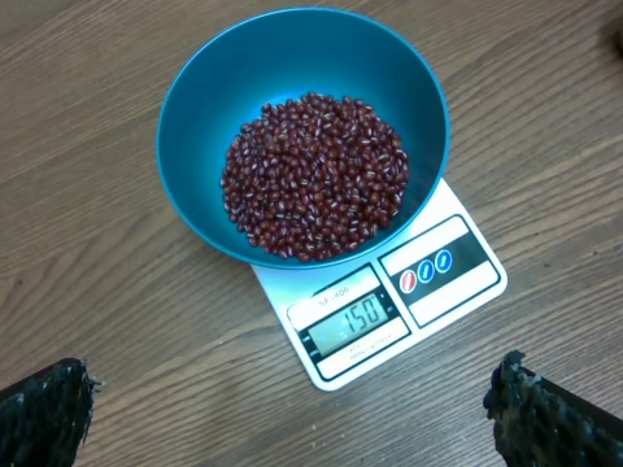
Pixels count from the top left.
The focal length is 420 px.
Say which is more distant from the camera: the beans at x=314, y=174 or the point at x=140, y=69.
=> the point at x=140, y=69
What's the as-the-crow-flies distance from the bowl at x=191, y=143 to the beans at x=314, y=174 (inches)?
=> 3.3 in
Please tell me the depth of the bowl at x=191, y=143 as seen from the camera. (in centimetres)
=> 27.4 cm
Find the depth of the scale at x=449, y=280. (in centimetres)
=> 29.4 cm
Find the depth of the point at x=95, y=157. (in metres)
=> 0.362 m
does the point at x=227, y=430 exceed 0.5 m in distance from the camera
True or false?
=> false
